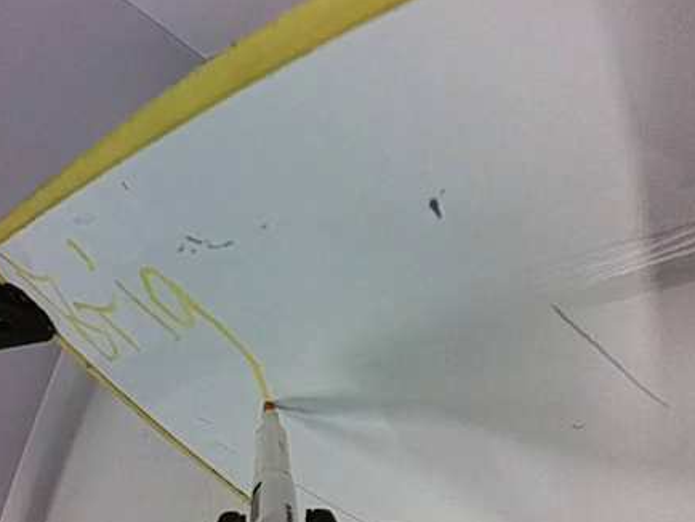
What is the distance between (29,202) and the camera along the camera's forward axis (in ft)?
0.397

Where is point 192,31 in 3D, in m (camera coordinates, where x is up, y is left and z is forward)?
(0.326, 0.212, 0.712)

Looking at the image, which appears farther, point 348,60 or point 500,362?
point 500,362

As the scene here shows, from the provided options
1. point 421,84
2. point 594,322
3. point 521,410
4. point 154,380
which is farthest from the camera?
point 154,380

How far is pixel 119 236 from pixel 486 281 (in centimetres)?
7.8

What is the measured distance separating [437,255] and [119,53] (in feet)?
2.382

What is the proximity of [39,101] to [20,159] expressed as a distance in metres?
0.079

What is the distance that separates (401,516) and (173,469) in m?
0.250

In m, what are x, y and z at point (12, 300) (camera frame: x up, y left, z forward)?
(-0.014, 0.115, 0.166)

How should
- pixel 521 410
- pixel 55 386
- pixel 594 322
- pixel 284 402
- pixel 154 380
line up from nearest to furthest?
pixel 594 322 < pixel 521 410 < pixel 284 402 < pixel 154 380 < pixel 55 386

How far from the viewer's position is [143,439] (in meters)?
0.412

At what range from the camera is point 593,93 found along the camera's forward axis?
2.26 inches

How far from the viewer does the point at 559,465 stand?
121 millimetres

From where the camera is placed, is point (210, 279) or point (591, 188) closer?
point (591, 188)

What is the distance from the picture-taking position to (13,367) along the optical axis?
569mm

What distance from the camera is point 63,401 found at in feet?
1.778

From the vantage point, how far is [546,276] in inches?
3.25

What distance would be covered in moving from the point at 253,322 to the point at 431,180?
6.0 cm

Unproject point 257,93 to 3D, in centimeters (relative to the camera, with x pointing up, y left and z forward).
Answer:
(2.4, 1.3, 7.5)

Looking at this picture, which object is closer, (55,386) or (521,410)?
(521,410)

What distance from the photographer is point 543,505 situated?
139 millimetres

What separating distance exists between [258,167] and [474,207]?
3.4cm

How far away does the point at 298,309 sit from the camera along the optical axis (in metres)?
0.111
